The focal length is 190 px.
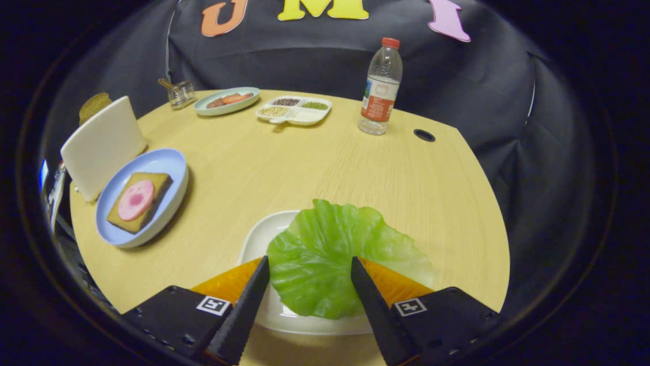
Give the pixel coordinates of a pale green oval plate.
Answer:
(226, 102)

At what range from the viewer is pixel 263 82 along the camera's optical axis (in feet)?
2.10

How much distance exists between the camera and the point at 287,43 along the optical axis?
49.6cm

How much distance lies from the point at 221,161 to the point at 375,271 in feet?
0.93

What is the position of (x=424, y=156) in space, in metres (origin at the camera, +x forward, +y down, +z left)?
(0.326, -0.060, -0.197)

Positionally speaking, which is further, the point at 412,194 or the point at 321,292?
the point at 412,194

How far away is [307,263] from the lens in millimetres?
146

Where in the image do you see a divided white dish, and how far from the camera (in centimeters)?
(295, 111), 40.0 centimeters

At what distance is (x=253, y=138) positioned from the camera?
0.33 m

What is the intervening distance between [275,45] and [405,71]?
20.05 inches

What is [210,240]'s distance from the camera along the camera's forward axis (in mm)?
167

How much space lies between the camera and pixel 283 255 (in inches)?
5.90

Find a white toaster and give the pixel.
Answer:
(102, 144)

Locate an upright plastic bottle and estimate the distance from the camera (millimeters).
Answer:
(381, 87), 278 millimeters

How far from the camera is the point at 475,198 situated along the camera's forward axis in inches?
9.71

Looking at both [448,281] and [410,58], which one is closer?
[448,281]

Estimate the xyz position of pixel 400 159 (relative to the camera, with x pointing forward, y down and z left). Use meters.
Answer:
(0.310, -0.047, -0.134)

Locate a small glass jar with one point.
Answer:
[182,93]

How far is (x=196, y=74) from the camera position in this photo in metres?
0.62

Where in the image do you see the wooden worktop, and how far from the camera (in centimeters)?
(302,164), 27.9 centimeters

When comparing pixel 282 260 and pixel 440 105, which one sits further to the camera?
pixel 440 105

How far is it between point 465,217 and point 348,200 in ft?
0.62
